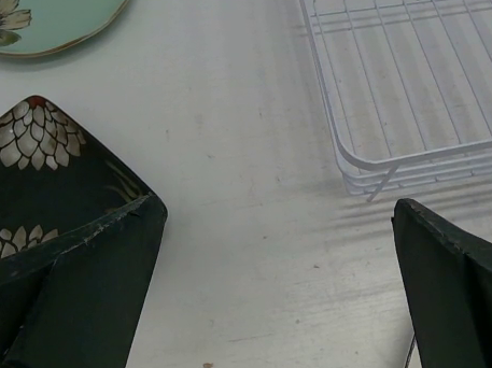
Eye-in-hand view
end effector lateral offset to the rack at (463, 61) (mm): right by 174
the rack at (463, 61) offset from the jaw tips along pointing direction (mm): 260
